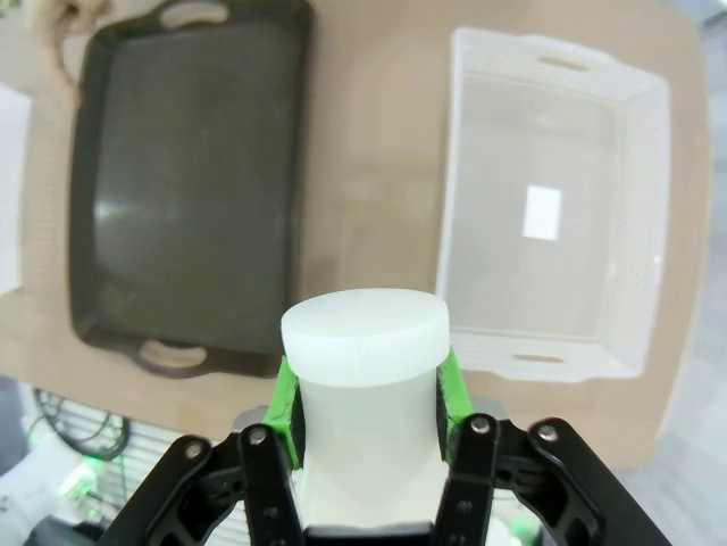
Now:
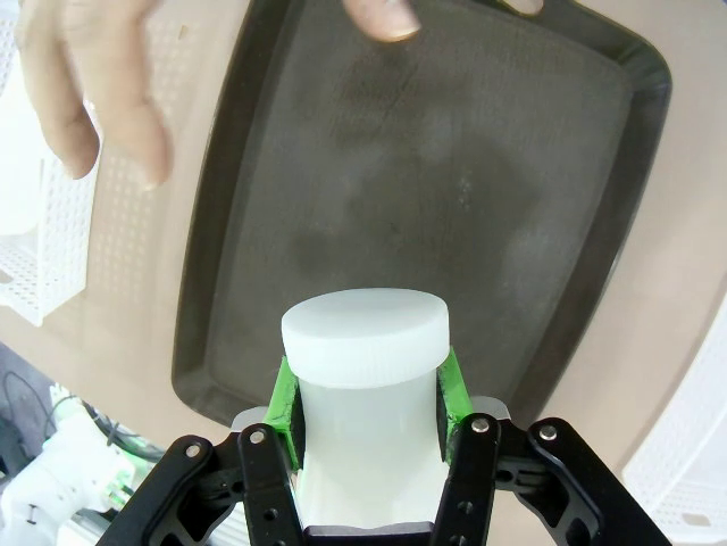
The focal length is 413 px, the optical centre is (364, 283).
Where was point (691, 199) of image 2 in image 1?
[383, 84]
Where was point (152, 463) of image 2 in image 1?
[106, 463]
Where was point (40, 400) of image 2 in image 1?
hidden
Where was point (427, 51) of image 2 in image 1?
[178, 68]
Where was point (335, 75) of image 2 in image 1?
[134, 100]
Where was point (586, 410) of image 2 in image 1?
[359, 276]
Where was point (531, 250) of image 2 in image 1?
[261, 162]
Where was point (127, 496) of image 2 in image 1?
[93, 503]
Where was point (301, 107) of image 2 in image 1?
[120, 125]
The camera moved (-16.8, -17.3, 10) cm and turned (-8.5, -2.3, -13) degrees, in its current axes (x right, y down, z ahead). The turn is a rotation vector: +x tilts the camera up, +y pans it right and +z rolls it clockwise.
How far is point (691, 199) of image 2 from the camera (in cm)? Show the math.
In image 1: (383, 84)
Lens distortion: too large to triangulate
Estimated depth ~ 24.0 cm
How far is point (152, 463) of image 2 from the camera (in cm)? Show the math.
In image 1: (106, 463)
Lens distortion: too large to triangulate
Estimated depth ~ 58.8 cm
